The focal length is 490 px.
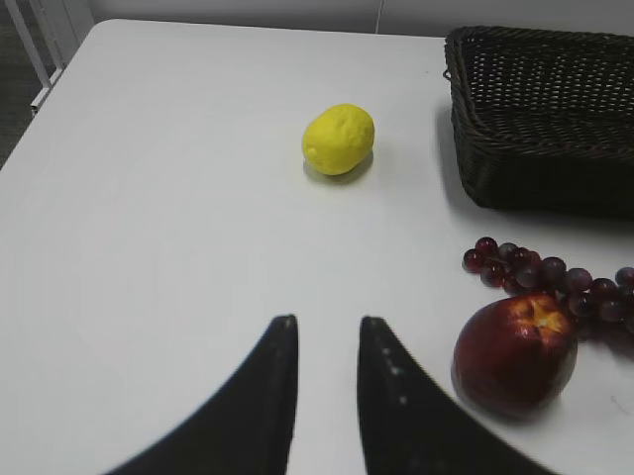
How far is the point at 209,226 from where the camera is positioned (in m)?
0.420

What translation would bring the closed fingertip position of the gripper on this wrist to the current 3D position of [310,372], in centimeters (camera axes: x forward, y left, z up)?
(21.9, 0.7, -7.0)

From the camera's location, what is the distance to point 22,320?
363mm

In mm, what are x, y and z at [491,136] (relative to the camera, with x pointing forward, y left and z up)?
(376, -134, 66)

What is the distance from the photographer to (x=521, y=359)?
280 millimetres

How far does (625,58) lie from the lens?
1.613 ft

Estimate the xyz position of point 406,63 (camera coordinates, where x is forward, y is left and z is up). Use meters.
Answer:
(0.597, -0.109, 0.193)

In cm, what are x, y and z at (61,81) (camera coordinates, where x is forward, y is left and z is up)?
(55.1, 28.6, 15.7)

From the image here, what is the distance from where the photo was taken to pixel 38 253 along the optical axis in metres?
0.400

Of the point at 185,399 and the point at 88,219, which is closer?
the point at 185,399

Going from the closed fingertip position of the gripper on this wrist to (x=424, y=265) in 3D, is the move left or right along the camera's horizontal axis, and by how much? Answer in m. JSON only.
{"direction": "right", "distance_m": 0.085}

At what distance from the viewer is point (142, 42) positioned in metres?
0.609

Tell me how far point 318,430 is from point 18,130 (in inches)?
64.03

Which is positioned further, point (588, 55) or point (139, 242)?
point (588, 55)

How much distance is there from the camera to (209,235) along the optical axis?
41.4cm

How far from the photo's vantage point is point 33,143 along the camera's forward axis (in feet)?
1.580

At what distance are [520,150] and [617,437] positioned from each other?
0.672ft

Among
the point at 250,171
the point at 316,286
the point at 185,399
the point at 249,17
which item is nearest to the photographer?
the point at 185,399

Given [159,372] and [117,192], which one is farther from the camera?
[117,192]

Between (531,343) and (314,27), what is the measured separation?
0.527 meters

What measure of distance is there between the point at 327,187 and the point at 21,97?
5.341 ft

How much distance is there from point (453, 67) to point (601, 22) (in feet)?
1.125

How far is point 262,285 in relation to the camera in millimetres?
383

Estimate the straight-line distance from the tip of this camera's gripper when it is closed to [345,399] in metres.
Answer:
0.224

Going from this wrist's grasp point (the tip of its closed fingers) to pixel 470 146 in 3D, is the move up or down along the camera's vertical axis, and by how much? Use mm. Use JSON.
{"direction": "up", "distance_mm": 95}

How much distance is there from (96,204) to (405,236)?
273 millimetres

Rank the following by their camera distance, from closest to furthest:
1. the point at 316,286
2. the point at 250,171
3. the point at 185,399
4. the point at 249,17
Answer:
1. the point at 185,399
2. the point at 316,286
3. the point at 250,171
4. the point at 249,17
